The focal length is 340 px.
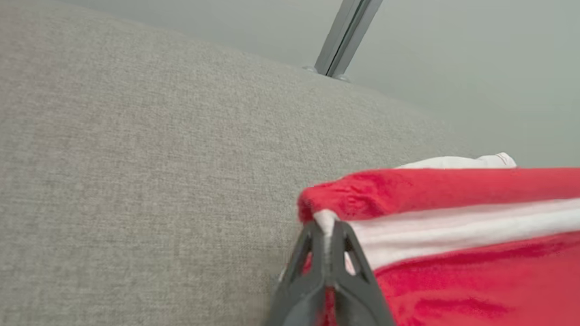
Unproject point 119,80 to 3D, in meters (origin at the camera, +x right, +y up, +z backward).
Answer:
(-0.097, 0.047, -0.210)

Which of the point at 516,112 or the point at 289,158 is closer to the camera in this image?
the point at 289,158

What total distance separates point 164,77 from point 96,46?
46 millimetres

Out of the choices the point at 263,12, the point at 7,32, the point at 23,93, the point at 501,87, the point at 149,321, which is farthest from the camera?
the point at 501,87

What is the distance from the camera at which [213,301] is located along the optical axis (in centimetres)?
13.1

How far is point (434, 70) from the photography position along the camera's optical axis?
66.5cm

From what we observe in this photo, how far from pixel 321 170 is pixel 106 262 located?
12.1 cm

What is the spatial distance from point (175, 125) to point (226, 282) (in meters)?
0.096

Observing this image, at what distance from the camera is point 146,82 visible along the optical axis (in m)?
0.218

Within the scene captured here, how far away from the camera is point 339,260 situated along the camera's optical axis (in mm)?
81

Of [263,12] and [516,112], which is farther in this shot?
[516,112]

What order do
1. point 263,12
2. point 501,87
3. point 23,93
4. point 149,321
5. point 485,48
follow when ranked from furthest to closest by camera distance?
point 501,87, point 485,48, point 263,12, point 23,93, point 149,321

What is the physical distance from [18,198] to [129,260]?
4.8cm

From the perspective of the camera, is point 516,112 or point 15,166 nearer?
point 15,166

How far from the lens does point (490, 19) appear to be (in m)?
0.592

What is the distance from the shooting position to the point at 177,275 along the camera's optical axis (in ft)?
0.439

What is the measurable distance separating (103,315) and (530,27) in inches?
30.77

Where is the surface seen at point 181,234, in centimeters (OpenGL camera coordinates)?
(-4.5, -3.0, -14.7)

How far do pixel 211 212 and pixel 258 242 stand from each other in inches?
1.01

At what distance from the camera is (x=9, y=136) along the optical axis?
155mm

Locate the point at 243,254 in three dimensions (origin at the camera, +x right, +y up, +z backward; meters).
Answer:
(-0.020, -0.040, -0.150)

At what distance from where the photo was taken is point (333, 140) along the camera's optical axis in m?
0.240

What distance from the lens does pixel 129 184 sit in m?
0.157
